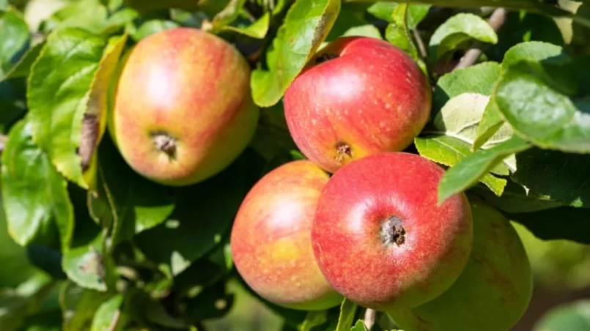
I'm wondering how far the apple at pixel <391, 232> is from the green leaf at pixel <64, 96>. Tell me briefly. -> 22.1 centimetres or so.
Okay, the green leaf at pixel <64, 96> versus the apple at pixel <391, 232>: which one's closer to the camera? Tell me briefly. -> the apple
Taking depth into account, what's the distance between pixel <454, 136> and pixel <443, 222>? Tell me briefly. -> The distance is about 5.8 centimetres.
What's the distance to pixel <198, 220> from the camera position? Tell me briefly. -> 62.7 centimetres from the camera.
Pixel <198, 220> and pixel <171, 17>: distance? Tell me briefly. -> Roughly 12.1 centimetres in a straight line.
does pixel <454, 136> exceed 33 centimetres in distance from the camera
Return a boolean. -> true
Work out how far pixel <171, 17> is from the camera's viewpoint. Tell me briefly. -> Its depth is about 64.8 centimetres.
